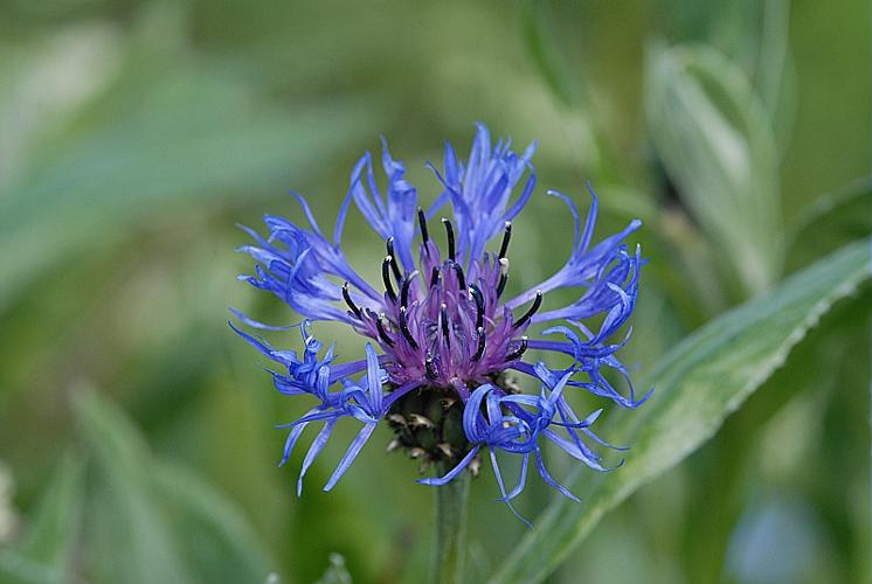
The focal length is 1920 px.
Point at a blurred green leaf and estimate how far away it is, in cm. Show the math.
Location: (718, 155)
Endpoints: (676, 48), (767, 284)
Apparent size = sqrt((767 - 676)^2 + (284 - 48)^2) = 253 px
Actual size: about 4.2 cm
Depth = focal length * actual size / apparent size = 1920 * 4.2 / 253 = 31.9 cm
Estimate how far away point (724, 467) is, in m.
0.320
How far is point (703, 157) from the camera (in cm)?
31.8
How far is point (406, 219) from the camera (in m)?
0.267
